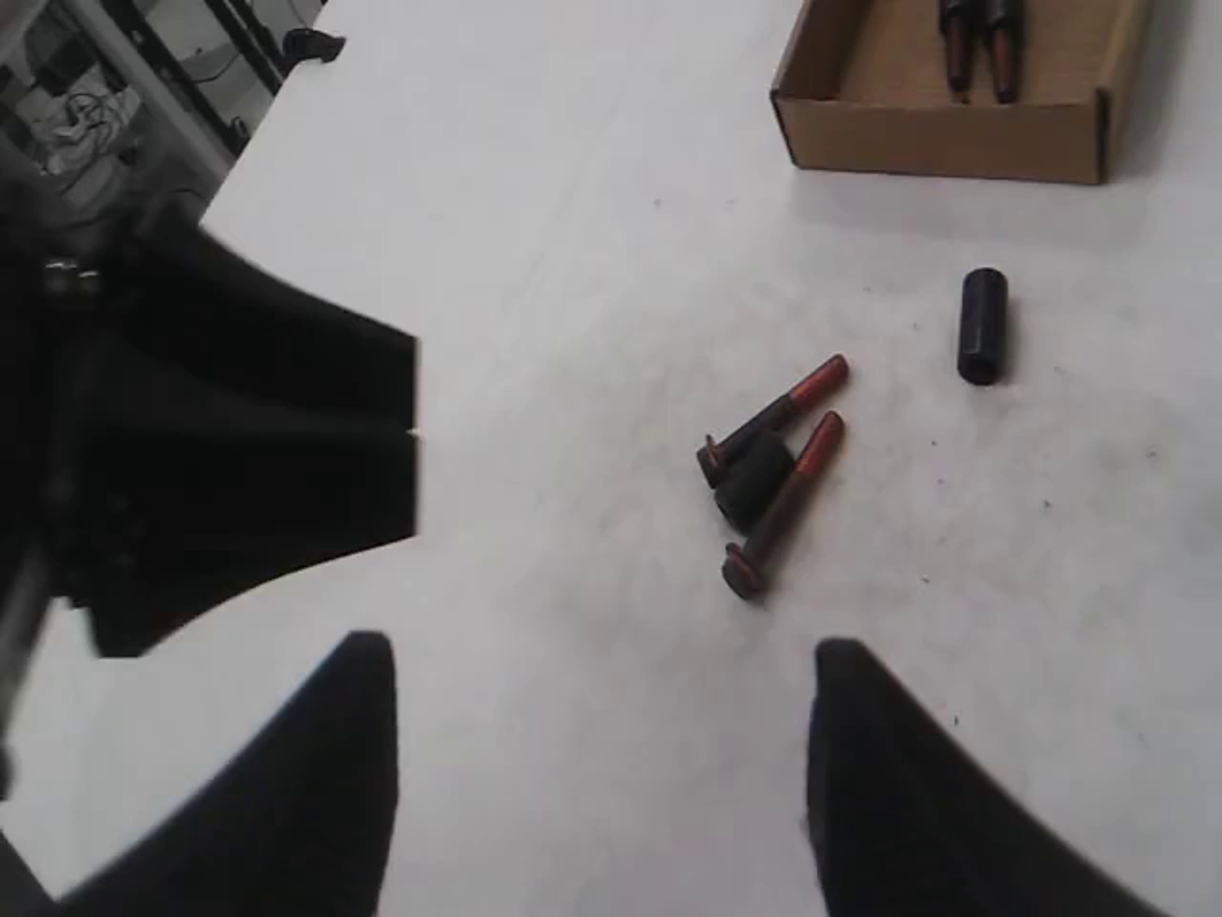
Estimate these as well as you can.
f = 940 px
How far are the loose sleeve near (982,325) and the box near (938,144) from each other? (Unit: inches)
Roughly 3.5 inches.
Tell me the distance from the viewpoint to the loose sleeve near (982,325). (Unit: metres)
Roughly 0.337 metres.
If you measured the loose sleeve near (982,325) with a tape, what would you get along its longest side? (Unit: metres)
Roughly 0.043 metres.
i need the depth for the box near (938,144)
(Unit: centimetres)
Roughly 38.1 centimetres.
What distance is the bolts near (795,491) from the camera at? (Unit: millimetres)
Roughly 345 millimetres.
